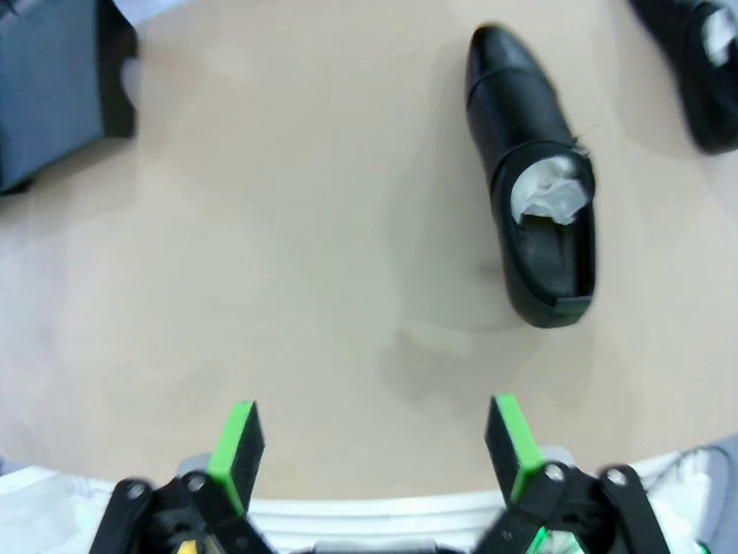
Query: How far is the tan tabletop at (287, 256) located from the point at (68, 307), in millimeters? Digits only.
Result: 312
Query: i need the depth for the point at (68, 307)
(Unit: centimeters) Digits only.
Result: 43.9
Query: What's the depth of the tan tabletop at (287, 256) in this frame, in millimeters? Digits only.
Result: 388
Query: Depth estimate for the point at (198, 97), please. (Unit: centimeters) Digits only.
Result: 41.6
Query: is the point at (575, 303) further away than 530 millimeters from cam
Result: no
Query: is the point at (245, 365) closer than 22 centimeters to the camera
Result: no
